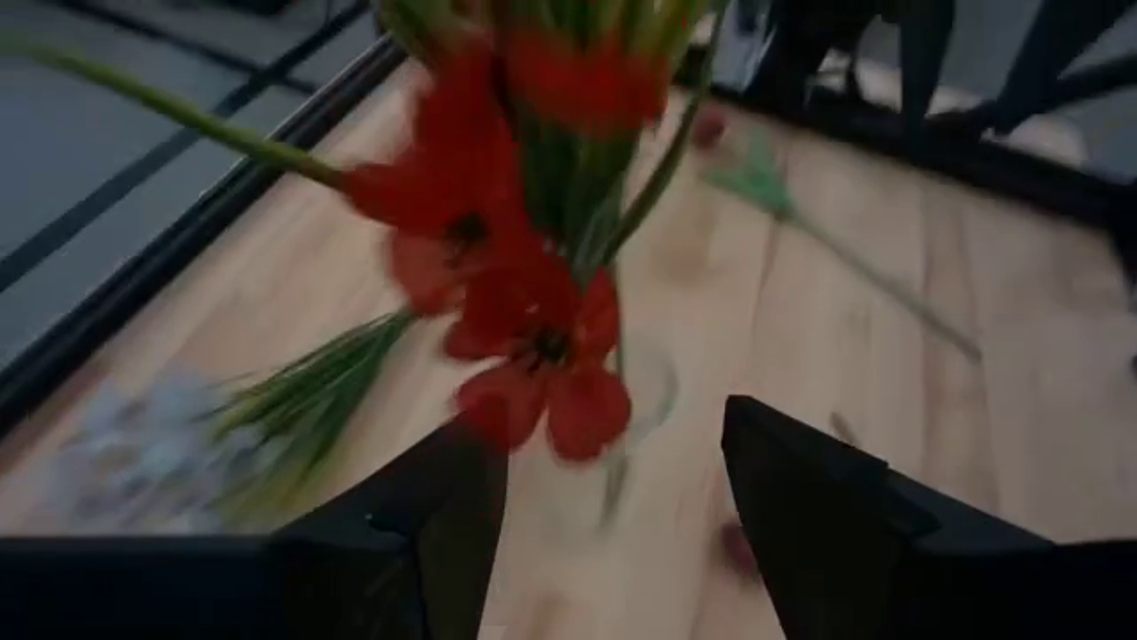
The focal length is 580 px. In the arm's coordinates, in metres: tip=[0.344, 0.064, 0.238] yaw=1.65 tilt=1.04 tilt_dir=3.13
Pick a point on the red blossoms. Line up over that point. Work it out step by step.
Red blossoms: pixel (532, 338)
Where the gripper would land: (617, 443)
Gap right in the image ≈ -0.019 m
Gap up in the image ≈ 0.018 m
Image right, in the arm's axes = (cos(yaw), sin(yaw)) = (cos(1.65), sin(1.65)) = (-0.079, 0.997)
Image up, in the arm's axes = (-sin(yaw), cos(yaw)) = (-0.997, -0.079)
Move = gap right × image right + gap up × image up = -0.019 × (-0.079, 0.997) + 0.018 × (-0.997, -0.079) = (-0.016, -0.020) m
Target = tip + move = (0.344, 0.064) + (-0.016, -0.020) = (0.328, 0.044) m
Length of the move = √((-0.016)² + (-0.020)²) = 0.026 m
Lined up before the move (within 0.02 m)? 0.026 ≥ 0.02, so no
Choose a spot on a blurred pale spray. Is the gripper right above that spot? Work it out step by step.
Blurred pale spray: pixel (123, 457)
Where the gripper would land: (617, 443)
Gap right in the image ≈ -0.211 m
Gap up in the image ≈ 0.077 m (as if seen from straight overhead; perspective puts the point's pixel below the landing spot)
Image right, in the arm's axes = (cos(yaw), sin(yaw)) = (cos(1.65), sin(1.65)) = (-0.079, 0.997)
Image up, in the arm's axes = (-sin(yaw), cos(yaw)) = (-0.997, -0.079)
Move = gap right × image right + gap up × image up = -0.211 × (-0.079, 0.997) + 0.077 × (-0.997, -0.079) = (-0.060, -0.216) m
Target = tip + move = (0.344, 0.064) + (-0.060, -0.216) = (0.284, -0.152) m
Length of the move = √((-0.060)² + (-0.216)²) = 0.224 m
Lined up (within 0.02 m)? 0.224 ≥ 0.02, so no
